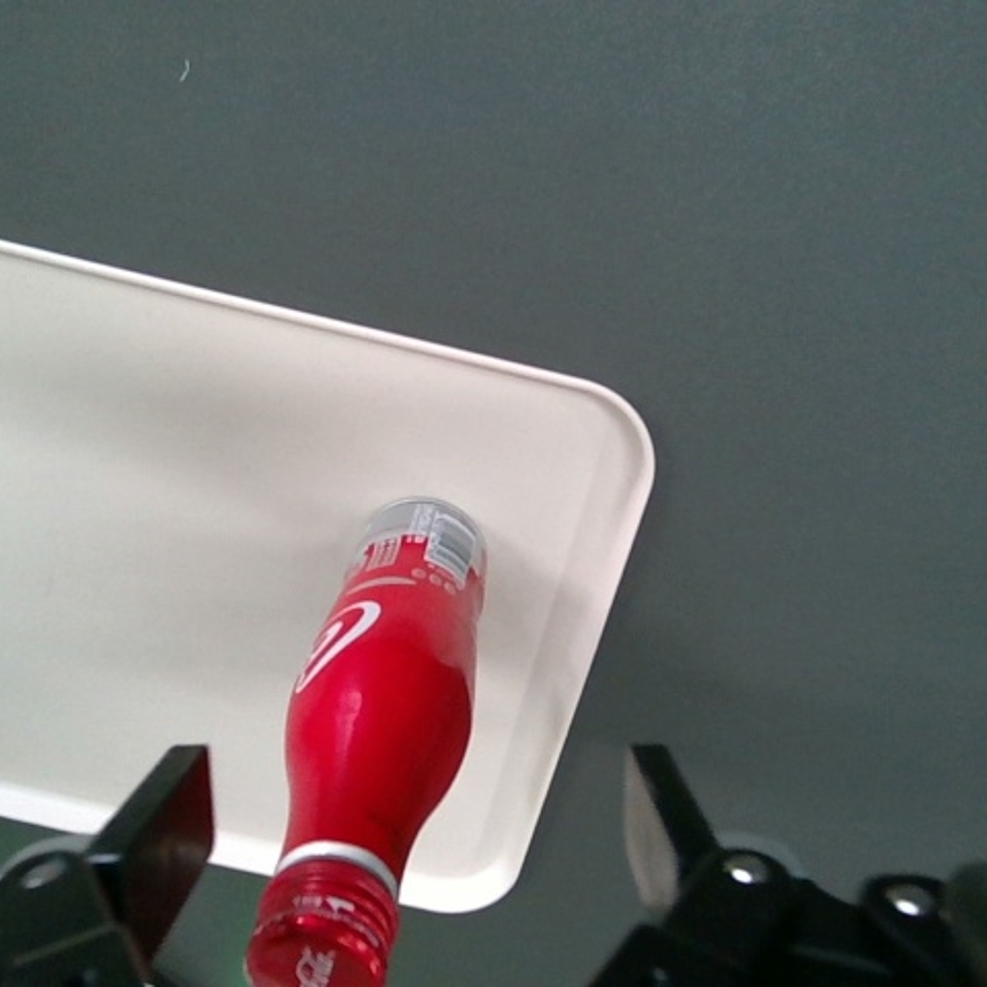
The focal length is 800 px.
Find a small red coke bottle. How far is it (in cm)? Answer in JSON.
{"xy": [391, 696], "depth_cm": 18.0}
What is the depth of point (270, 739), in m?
0.35
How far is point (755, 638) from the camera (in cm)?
32.7
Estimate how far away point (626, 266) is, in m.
0.28
